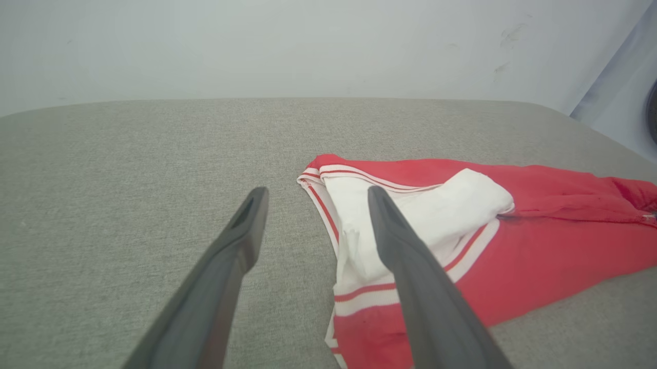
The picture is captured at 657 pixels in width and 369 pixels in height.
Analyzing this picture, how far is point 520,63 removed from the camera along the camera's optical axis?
0.762m

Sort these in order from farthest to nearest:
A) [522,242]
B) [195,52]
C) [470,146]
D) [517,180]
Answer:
[195,52] → [470,146] → [517,180] → [522,242]

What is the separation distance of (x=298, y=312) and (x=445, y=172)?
0.625 ft

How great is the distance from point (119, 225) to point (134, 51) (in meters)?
0.441

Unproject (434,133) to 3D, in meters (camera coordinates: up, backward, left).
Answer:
(0.060, -0.347, -0.146)

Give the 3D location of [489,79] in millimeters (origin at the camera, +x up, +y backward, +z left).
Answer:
(301, -759, -496)

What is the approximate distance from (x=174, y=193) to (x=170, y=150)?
7.2 centimetres

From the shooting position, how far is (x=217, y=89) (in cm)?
53.8

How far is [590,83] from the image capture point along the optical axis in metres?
0.941

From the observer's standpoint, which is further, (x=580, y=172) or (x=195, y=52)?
(x=195, y=52)

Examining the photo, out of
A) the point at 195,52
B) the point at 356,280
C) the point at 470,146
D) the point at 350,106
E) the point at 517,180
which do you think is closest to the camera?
the point at 356,280

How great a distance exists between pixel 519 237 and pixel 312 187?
0.180 meters

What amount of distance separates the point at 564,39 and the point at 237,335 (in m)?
1.142

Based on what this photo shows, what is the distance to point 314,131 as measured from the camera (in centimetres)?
32.3

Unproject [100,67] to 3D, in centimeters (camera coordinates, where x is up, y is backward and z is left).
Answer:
(21.0, -45.6, 43.7)

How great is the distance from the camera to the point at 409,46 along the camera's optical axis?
2.014 feet

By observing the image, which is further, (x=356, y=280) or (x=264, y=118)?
(x=264, y=118)

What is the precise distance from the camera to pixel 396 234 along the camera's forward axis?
3.10 inches

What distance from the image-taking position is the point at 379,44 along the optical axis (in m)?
0.588

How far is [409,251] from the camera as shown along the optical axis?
0.074 meters

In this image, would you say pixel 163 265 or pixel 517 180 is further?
pixel 517 180

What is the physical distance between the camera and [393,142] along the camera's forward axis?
1.051 feet

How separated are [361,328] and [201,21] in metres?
0.560
